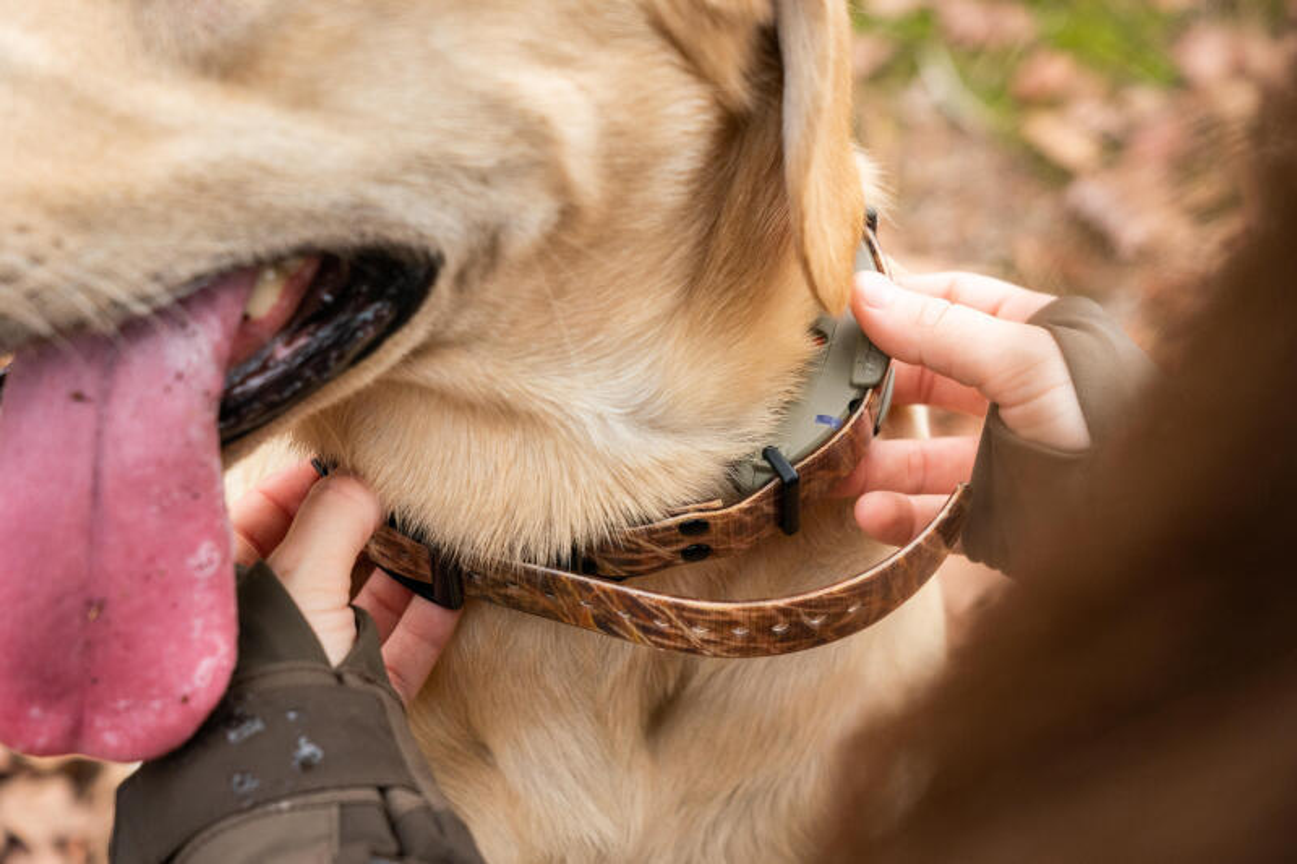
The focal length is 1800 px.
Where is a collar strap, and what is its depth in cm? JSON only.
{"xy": [702, 543], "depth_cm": 66.6}
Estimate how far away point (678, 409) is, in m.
0.694
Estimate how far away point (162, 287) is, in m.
0.573
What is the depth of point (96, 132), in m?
0.563
